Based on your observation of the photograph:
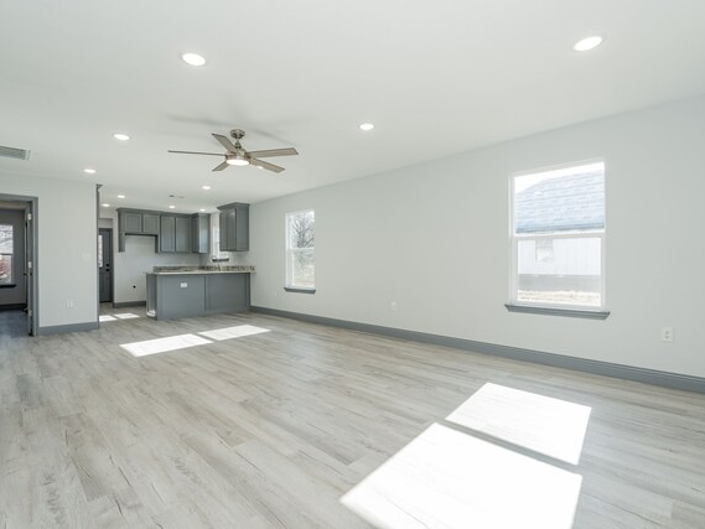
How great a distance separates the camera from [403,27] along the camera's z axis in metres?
2.08

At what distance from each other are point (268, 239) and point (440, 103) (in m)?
5.13

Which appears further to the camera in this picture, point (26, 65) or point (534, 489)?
point (26, 65)

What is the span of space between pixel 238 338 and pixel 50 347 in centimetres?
240

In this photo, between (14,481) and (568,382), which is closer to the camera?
(14,481)

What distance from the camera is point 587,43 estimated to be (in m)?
2.29

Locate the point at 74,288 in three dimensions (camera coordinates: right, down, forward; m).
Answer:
(-4.44, 0.38, 5.43)

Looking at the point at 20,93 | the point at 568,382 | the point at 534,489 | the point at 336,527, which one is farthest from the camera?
the point at 568,382

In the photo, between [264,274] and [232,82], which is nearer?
[232,82]

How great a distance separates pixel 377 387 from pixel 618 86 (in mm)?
3104

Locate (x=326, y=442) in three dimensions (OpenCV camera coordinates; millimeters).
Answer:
(-164, 1094, 2159)

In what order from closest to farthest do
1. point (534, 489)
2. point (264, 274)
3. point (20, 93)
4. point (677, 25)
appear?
point (534, 489), point (677, 25), point (20, 93), point (264, 274)

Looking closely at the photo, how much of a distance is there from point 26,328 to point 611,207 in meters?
8.44

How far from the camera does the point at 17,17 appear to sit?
185 cm

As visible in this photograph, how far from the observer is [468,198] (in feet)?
14.4

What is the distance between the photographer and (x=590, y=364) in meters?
3.55

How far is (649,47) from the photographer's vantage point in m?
2.35

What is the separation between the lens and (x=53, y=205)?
17.1ft

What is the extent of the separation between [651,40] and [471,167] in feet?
7.01

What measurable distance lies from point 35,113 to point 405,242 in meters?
4.22

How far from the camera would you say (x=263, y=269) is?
299 inches

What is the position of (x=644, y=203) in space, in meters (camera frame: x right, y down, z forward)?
(2.61, -0.54, 3.30)

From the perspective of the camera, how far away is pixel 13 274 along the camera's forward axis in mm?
8022
